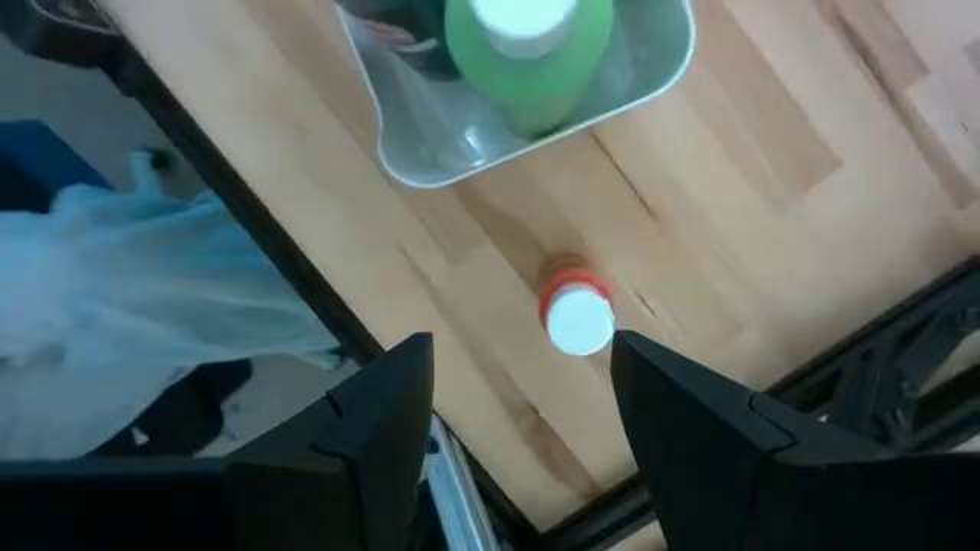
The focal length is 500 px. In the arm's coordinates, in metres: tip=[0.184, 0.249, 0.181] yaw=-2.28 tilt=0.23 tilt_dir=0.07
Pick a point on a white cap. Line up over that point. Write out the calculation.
White cap: pixel (579, 320)
Spot straight below the gripper: (558, 240)
Offset right in the image ≈ 0.012 m
Offset up in the image ≈ -0.019 m
Image right, in the arm's axes = (cos(yaw), sin(yaw)) = (cos(-2.28), sin(-2.28)) = (-0.651, -0.759)
Image up, in the arm's axes = (-sin(yaw), cos(yaw)) = (0.759, -0.651)
Move = offset right · image right + offset up · image up = 0.012 · (-0.651, -0.759) + (-0.019) · (0.759, -0.651) = (-0.022, 0.003) m
Goal = tip + move = (0.184, 0.249) + (-0.022, 0.003) = (0.162, 0.252) m
Distance to move = √((-0.022)² + 0.003²) = 0.022 m
Already lined up (within 0.02 m)? 0.022 ≥ 0.02, so no
